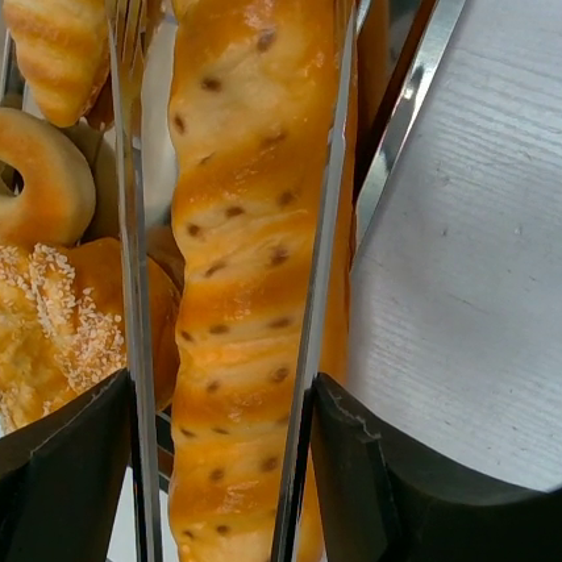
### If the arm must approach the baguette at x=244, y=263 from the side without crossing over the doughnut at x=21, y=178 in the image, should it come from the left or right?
right

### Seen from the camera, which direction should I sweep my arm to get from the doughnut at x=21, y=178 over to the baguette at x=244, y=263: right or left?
right

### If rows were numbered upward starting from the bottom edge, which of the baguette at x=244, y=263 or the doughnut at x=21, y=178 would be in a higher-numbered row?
the doughnut

